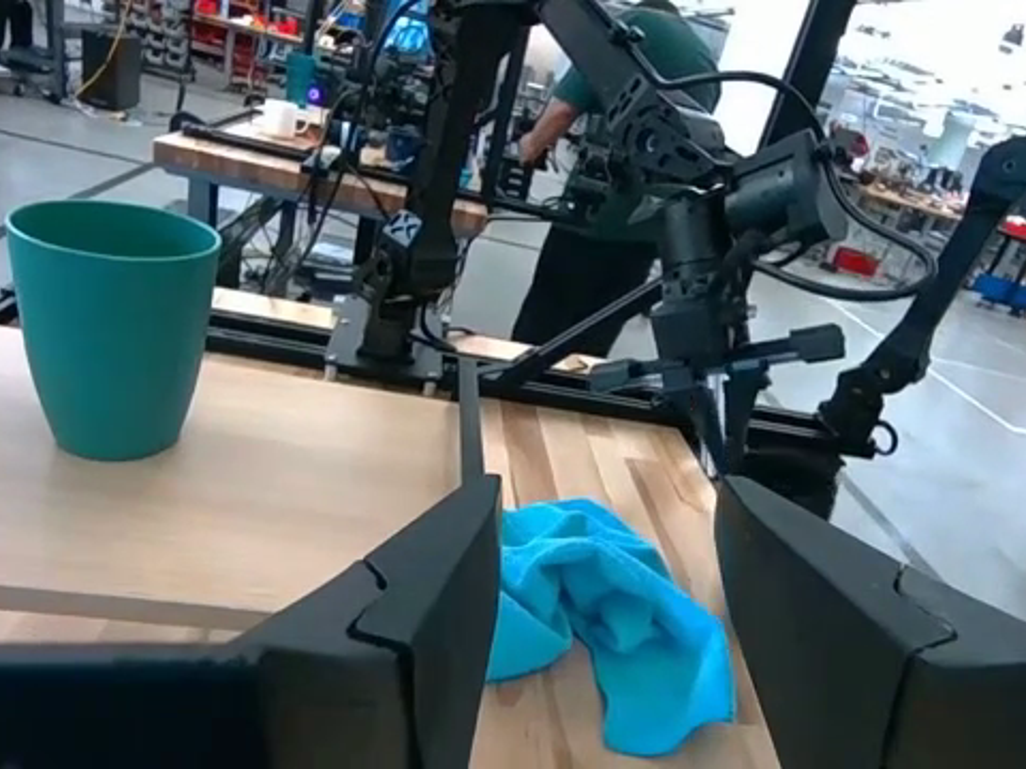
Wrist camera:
What's the range from the camera to the green cup at (129,332) (centimetres)? Answer in JSON. -> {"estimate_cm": 27.8}
